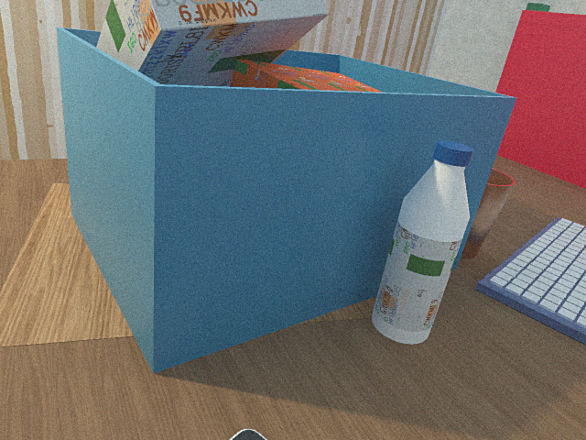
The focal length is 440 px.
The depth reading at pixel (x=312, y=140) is 335 mm.
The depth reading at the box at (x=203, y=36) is 322 mm.
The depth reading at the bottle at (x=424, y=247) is 376 mm.
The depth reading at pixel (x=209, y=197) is 303 mm.
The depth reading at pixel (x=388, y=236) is 449 mm.
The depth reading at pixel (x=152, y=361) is 339 mm.
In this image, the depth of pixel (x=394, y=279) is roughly 403 mm.
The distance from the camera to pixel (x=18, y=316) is 378 mm.
